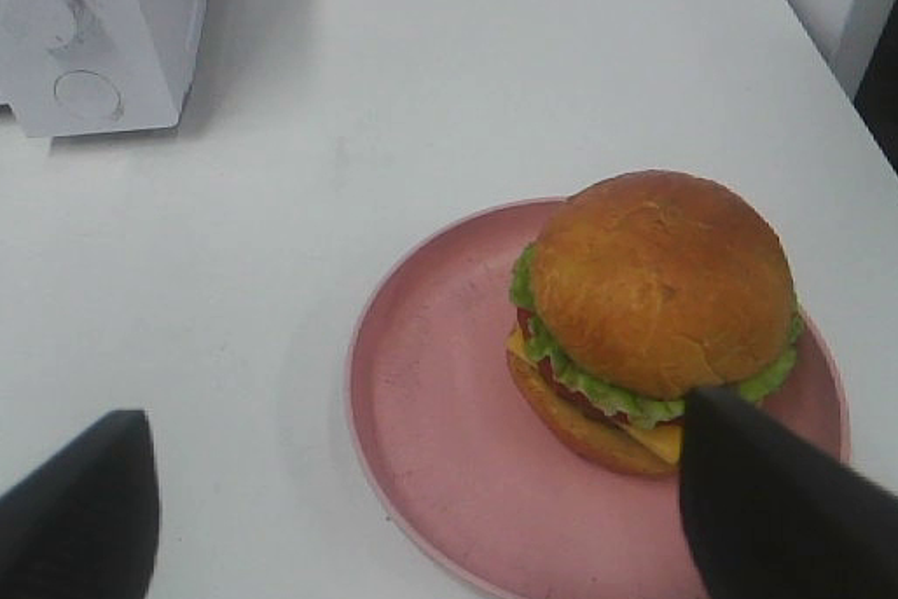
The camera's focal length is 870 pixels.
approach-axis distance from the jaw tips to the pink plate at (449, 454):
0.226 metres.
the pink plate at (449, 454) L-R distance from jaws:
Right: 0.020 metres.
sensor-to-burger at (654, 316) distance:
0.320 metres.
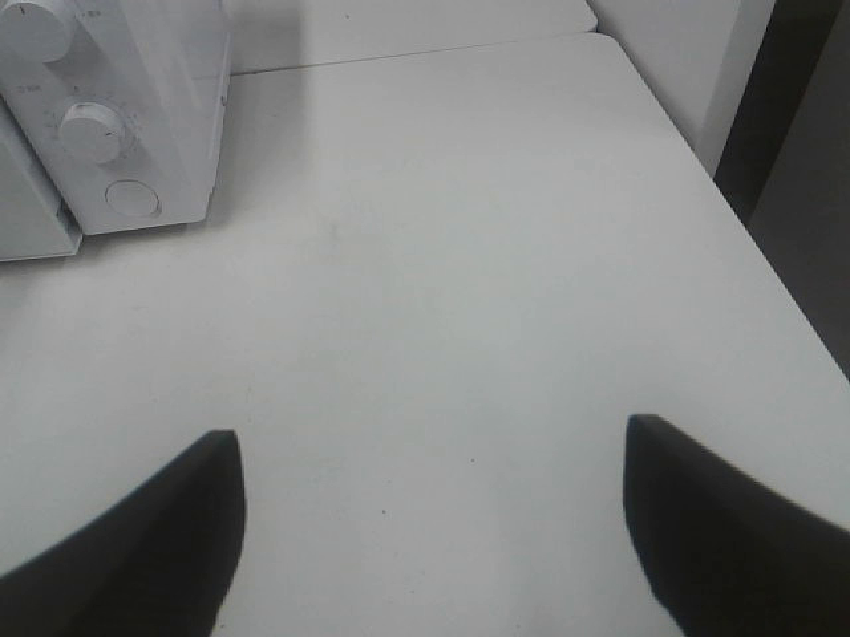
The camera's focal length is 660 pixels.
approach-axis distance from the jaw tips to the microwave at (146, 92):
0.357 metres.
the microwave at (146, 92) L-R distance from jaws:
Left: 0.176 metres.
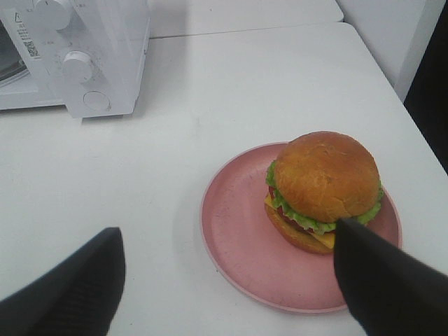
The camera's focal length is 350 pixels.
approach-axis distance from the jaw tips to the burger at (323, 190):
0.191 metres.
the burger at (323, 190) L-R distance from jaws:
Right: 0.090 metres.
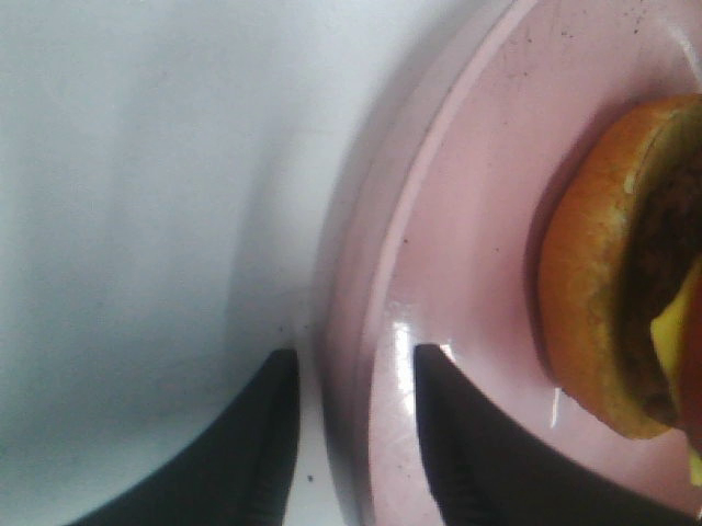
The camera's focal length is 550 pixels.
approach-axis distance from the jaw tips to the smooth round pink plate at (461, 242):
0.038 metres.
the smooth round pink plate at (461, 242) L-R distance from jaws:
Right: 0.025 metres.
